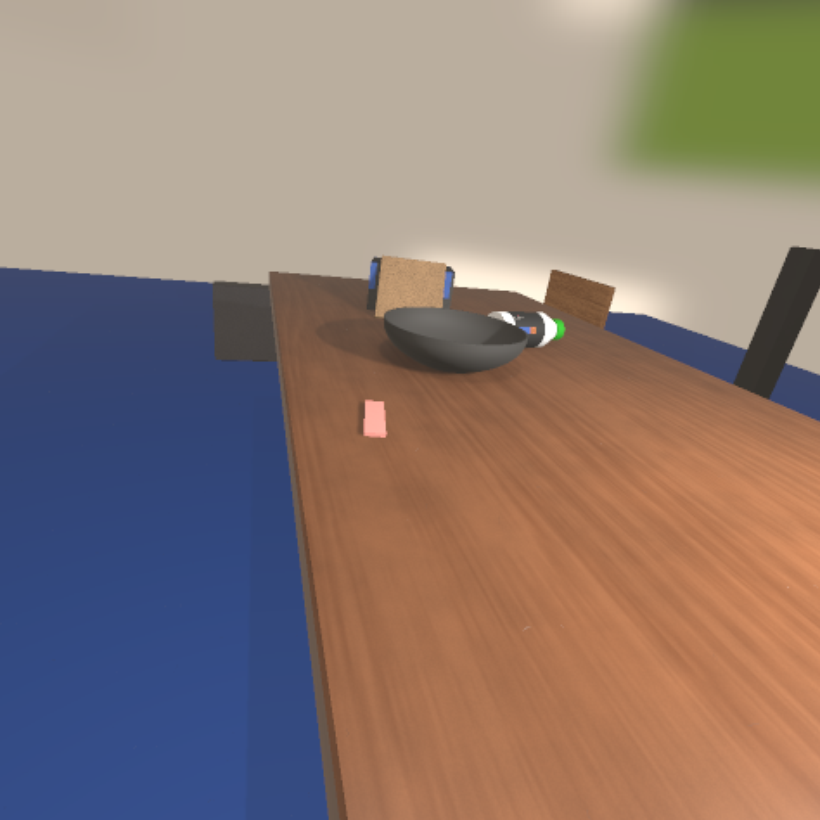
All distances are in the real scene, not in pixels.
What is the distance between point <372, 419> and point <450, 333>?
approximately 26.3 centimeters
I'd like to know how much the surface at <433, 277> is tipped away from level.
approximately 56 deg
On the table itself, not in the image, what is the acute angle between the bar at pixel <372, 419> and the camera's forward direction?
approximately 8 deg
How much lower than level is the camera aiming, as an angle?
approximately 23 deg
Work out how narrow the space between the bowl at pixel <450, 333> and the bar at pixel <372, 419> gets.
approximately 8.7 centimeters
